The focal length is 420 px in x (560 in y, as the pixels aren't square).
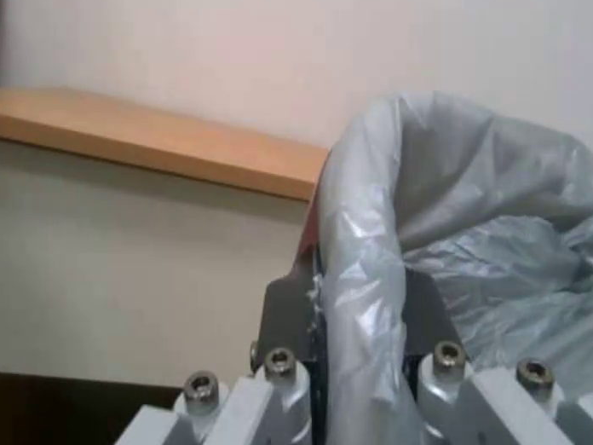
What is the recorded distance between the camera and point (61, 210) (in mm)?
344

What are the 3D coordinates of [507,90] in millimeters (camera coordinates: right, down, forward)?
(384, -179, 737)

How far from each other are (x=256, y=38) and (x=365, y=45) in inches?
7.05

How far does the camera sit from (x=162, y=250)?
36.5 cm

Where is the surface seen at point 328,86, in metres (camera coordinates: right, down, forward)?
(0.055, -0.169, 0.689)

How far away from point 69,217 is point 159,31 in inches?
13.91

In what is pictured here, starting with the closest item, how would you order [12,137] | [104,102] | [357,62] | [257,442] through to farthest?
[257,442] → [12,137] → [104,102] → [357,62]

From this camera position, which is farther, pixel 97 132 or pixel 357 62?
pixel 357 62

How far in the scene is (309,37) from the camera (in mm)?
669

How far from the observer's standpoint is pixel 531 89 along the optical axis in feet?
2.422

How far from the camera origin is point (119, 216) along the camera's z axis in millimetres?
354

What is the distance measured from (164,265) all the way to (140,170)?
66mm

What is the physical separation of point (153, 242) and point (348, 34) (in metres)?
0.452

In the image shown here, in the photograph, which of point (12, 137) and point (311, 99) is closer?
point (12, 137)

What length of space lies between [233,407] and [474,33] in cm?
76.3

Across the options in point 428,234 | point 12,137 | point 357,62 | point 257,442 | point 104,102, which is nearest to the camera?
point 257,442

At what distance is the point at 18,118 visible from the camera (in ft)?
1.031

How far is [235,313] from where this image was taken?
0.388m

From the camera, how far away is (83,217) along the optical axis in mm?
348

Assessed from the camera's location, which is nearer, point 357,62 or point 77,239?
point 77,239

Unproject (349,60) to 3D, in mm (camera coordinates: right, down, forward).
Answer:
(90, -201, 688)

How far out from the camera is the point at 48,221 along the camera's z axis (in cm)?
34.4

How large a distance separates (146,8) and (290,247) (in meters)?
0.407
